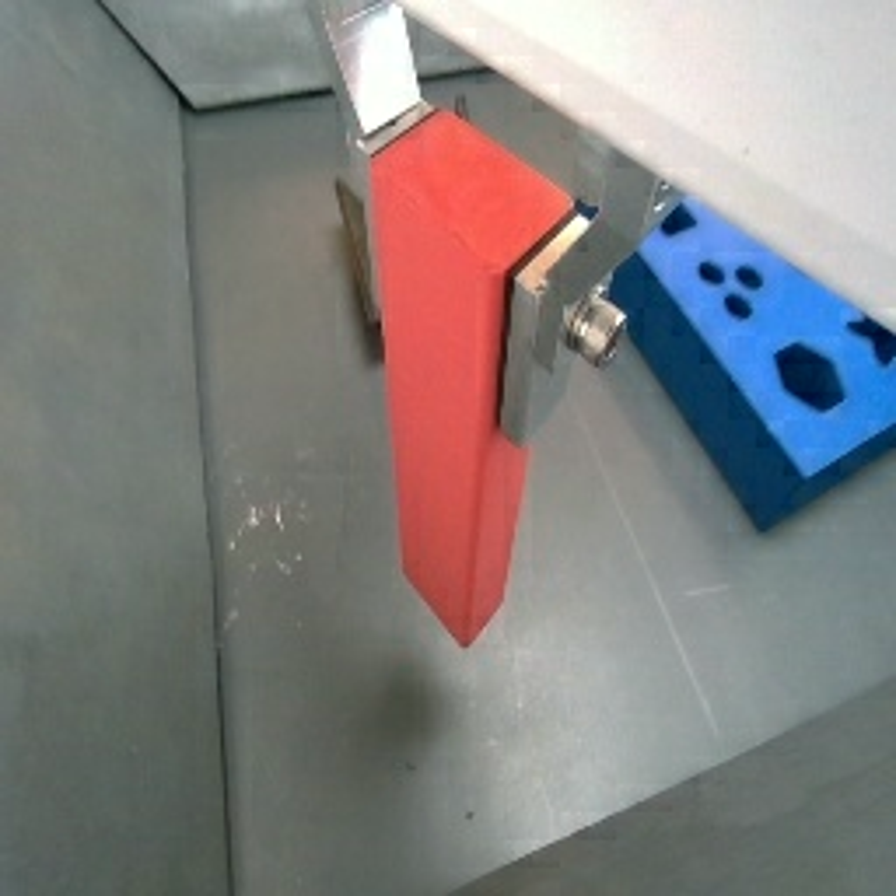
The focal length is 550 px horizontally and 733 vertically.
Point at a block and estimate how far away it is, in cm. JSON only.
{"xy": [456, 211], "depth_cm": 11.2}
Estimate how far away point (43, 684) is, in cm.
22.4
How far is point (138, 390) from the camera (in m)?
0.327
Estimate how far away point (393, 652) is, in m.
0.304
